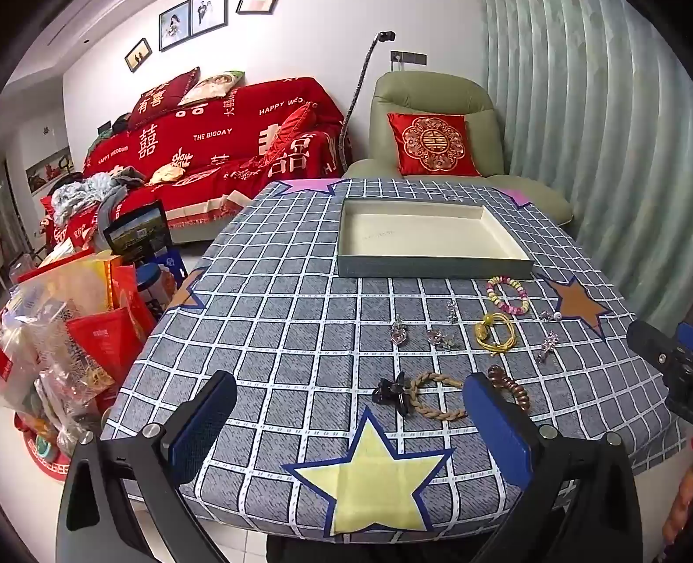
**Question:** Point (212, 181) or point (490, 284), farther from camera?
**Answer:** Farther: point (212, 181)

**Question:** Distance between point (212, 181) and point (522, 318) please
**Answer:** Somewhere around 135.4 centimetres.

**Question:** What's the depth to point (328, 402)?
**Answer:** It's 21.9 centimetres away.

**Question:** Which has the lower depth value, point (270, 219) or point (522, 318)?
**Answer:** Point (522, 318) is closer to the camera.

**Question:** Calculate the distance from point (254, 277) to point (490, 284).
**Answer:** Approximately 32.8 centimetres.

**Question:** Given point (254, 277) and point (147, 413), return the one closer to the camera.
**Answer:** Point (147, 413) is closer.

